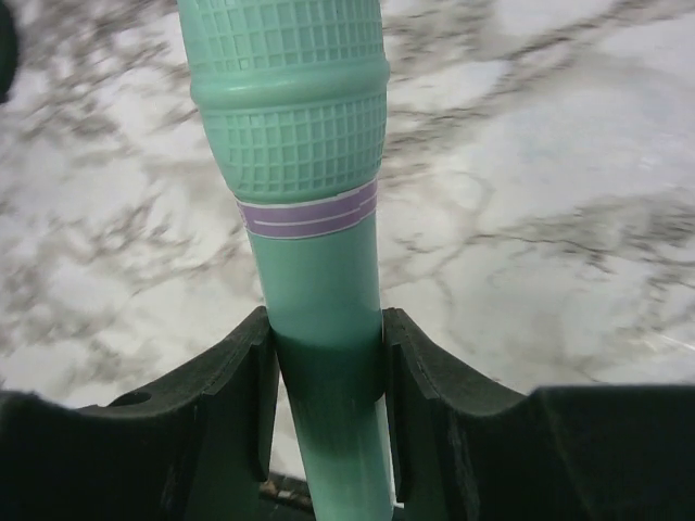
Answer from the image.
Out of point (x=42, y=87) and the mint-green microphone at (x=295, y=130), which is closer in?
mint-green microphone at (x=295, y=130)
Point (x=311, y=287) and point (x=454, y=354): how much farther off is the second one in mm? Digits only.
174
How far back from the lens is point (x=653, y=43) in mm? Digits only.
215
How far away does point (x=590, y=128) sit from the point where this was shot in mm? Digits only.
231
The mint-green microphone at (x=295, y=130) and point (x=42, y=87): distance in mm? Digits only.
473
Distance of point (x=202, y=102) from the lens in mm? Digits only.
88
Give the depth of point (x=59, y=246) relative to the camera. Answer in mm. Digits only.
440
